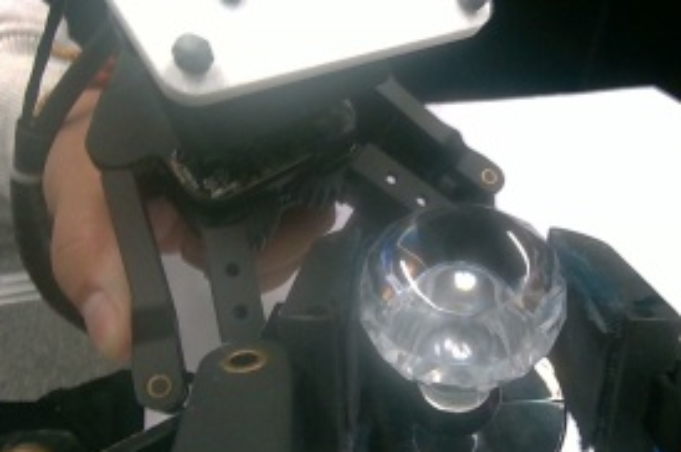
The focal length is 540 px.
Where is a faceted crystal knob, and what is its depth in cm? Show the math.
Pixel: (461, 286)
Endpoints: (390, 226), (530, 366)
Size in the image = √((530 − 390)² + (366 − 226)²) = 198 px
Physical size ≈ 3.4 cm
Depth = focal length × physical size / size in the image = 540 × 3.4 / 198 = 9.3 cm
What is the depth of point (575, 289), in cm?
9.1
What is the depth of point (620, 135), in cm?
46.5
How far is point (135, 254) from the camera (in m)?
0.126
